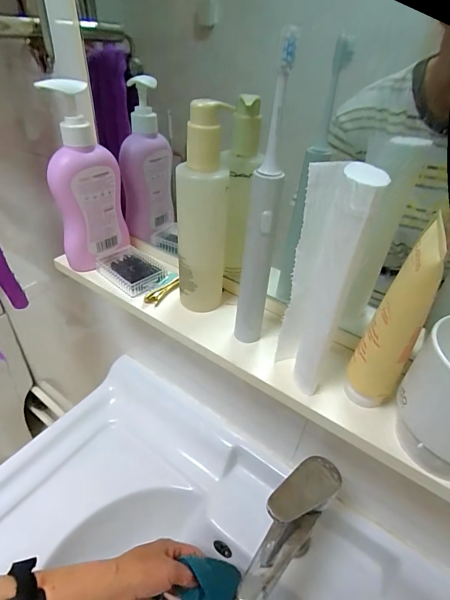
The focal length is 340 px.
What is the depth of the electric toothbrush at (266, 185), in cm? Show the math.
Edges: (291, 26), (244, 342)
Real size parallel to the image plane ~ 25.7 cm
Apparent size = sqrt((291 - 244)**2 + (342 - 26)**2) = 319 px
Depth = focal length * real size / apparent size = 340 * 25.7 / 319 = 27.4 cm
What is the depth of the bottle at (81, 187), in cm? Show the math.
Edges: (56, 78), (94, 269)
Real size parallel to the image plane ~ 21.7 cm
Apparent size = sqrt((94 - 56)**2 + (269 - 78)**2) = 195 px
Depth = focal length * real size / apparent size = 340 * 21.7 / 195 = 37.8 cm
